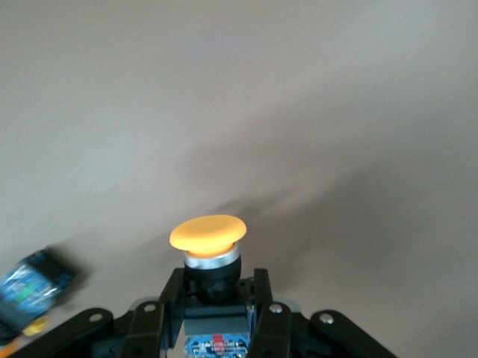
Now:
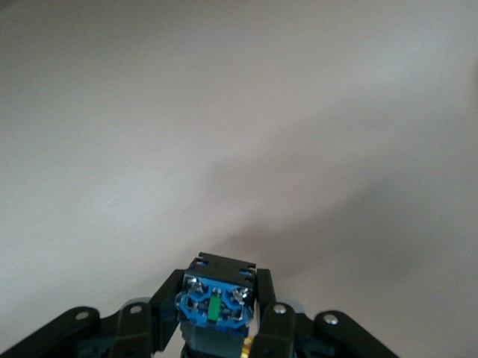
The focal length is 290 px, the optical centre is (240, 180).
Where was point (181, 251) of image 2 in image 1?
[145, 141]
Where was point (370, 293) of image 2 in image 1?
[348, 187]
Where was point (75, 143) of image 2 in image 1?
[19, 12]
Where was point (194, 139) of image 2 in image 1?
[159, 12]
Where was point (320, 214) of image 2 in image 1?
[298, 100]
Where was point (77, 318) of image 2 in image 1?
on the gripper
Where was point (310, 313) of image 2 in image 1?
[284, 208]
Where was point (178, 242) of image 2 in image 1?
[143, 130]
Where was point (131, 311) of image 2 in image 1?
on the gripper
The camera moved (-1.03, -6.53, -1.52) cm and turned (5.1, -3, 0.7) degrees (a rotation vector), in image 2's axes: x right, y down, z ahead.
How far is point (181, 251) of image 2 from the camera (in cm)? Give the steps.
In image 1: (145, 141)
Lens distortion: small
Without the rotation = (145, 141) rotated by (-5.1, 3, -0.7) degrees = (162, 168)
Disparity in y = 168 - 251 = -83 px
Pixels from centre = 168 - 180 = -12 px
Depth = (focal length * move down - pixels from centre * move ahead) / disparity = (290 * (-6.53) - (-12) * (-1.52)) / (-83) = (-1893.7 - 18.24) / (-83) = -1911.94 / (-83) = 23.0 cm
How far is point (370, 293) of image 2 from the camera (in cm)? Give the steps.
In image 1: (348, 187)
Lens distortion: small
Without the rotation = (348, 187) rotated by (-5.1, 3, -0.7) degrees = (367, 212)
Disparity in y = 212 - 293 = -81 px
Pixels from centre = 212 - 180 = 32 px
Depth = (focal length * move down - pixels from centre * move ahead) / disparity = (290 * (-6.53) - 32 * (-1.52)) / (-81) = (-1893.7 - (-48.64)) / (-81) = -1845.06 / (-81) = 22.8 cm
